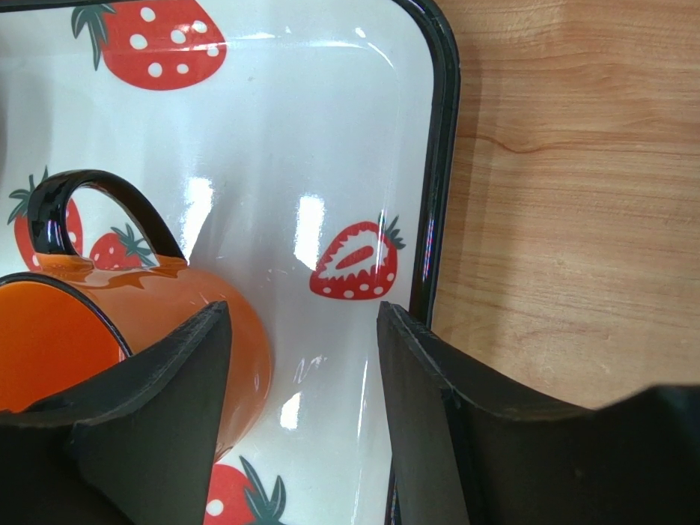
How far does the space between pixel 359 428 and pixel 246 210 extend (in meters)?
0.102

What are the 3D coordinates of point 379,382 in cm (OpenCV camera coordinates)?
(1.1, 4.8, 19.5)

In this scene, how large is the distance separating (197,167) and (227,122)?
0.95 inches

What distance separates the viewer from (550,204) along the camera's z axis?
0.589 feet

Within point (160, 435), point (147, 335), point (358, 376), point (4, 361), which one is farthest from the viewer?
point (358, 376)

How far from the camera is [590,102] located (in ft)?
0.573

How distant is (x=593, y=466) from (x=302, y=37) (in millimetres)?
187

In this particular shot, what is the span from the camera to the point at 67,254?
14.3cm

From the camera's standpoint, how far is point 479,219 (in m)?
0.186

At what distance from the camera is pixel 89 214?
0.228 metres

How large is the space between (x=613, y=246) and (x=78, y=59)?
248mm

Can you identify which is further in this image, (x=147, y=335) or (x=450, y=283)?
(x=450, y=283)

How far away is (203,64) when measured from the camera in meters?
0.206

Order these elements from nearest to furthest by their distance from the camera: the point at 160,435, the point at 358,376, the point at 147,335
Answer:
the point at 160,435 → the point at 147,335 → the point at 358,376

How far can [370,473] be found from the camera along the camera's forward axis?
196 mm

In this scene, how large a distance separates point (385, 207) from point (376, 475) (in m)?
0.107

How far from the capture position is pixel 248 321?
0.196 meters

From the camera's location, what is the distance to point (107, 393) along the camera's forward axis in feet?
0.252

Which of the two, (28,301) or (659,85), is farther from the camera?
(659,85)

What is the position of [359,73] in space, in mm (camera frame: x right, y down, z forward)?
(3, -73, 187)

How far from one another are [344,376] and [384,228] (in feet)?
0.205

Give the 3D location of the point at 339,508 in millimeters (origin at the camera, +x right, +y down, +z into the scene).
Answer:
(-5, 103, 203)
